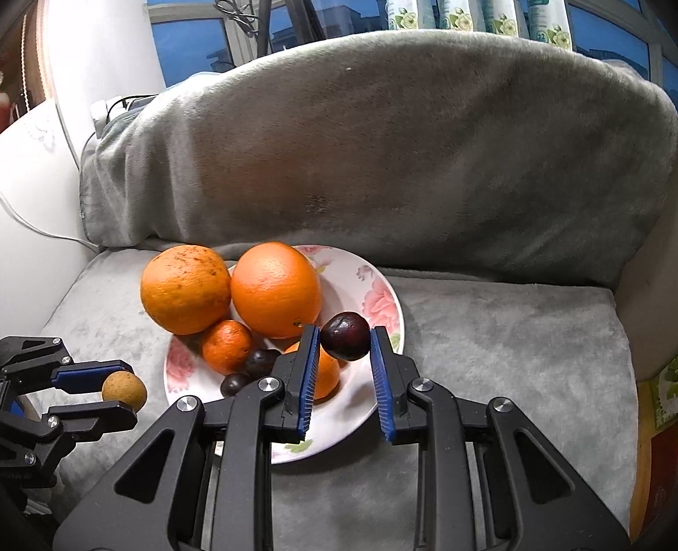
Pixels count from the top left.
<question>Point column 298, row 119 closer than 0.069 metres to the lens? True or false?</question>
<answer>false</answer>
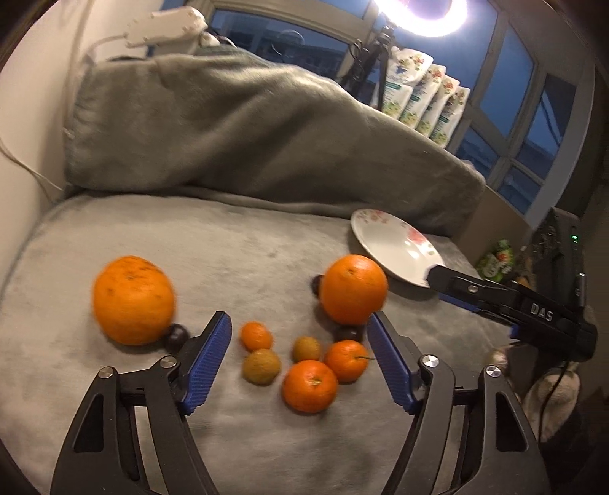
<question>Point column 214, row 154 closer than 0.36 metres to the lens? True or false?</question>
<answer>true</answer>
